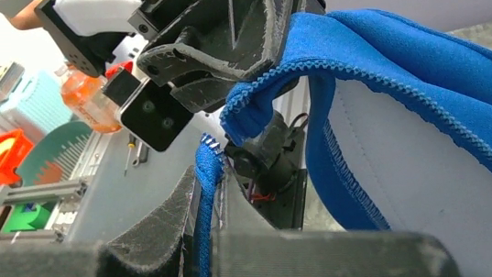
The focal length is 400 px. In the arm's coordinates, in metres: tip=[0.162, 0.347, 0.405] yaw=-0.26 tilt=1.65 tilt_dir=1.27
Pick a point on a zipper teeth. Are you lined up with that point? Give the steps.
Zipper teeth: pixel (308, 65)
Spot straight below the gripper: below the picture
Error right in the picture ≈ 0.045 m
Error up in the picture ≈ 0.020 m
Picture right, in the arm's axes = (cos(yaw), sin(yaw)) = (cos(-0.26), sin(-0.26)) = (0.966, -0.257)
Picture up, in the arm's axes = (-sin(yaw), cos(yaw)) = (0.257, 0.966)
Move = error right × picture right + error up × picture up = 0.045 × (0.966, -0.257) + 0.020 × (0.257, 0.966) = (0.049, 0.008) m
Target = tip + move = (0.162, 0.347) + (0.049, 0.008) = (0.211, 0.355) m
Distance to move = √(0.049² + 0.008²) = 0.050 m
Lined up (within 0.02 m)? 0.050 ≥ 0.02, so no
